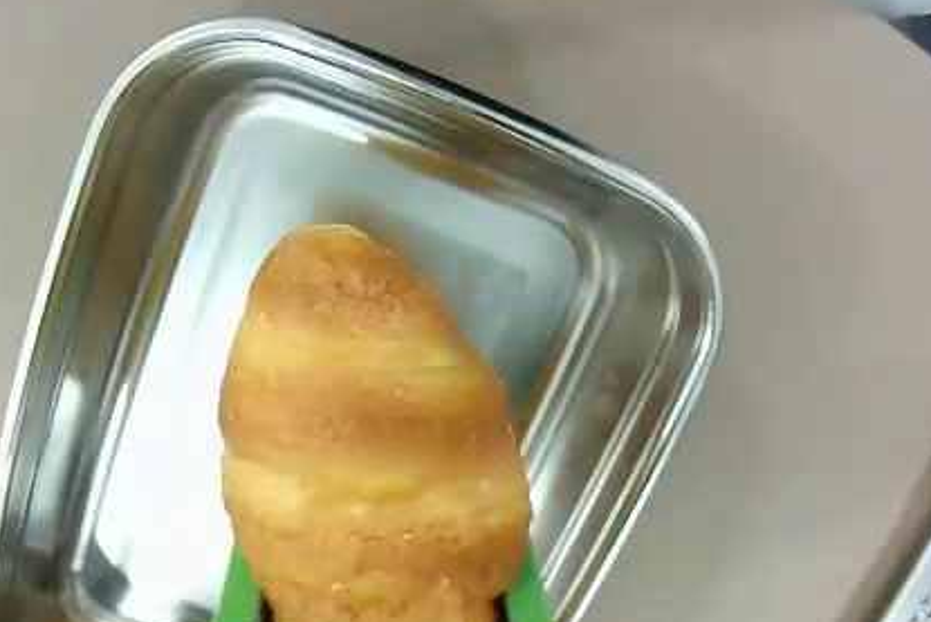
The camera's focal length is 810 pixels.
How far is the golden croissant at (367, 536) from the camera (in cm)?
12.3
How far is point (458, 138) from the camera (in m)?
0.18
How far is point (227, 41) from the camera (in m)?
0.14
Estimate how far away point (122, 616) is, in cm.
22.5
